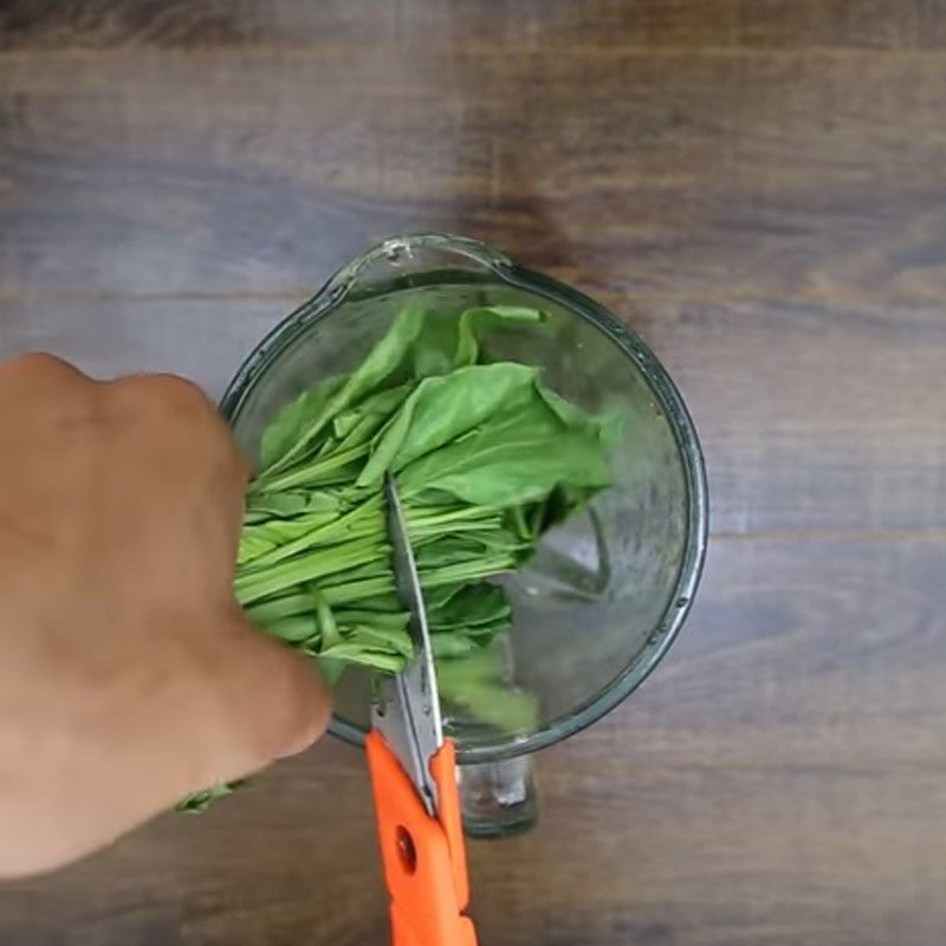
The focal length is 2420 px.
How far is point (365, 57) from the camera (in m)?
0.852
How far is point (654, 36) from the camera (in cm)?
84.8
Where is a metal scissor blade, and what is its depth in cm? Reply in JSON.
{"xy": [416, 679], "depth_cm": 69.0}
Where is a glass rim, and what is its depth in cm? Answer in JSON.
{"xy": [653, 382], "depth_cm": 73.7}
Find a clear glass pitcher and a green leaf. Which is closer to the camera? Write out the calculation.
Clear glass pitcher: at (581, 561), depth ≈ 80.7 cm
Green leaf: at (514, 457), depth ≈ 72.0 cm
Depths: 72.0 < 80.7
Closer to the camera: green leaf
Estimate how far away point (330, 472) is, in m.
0.697
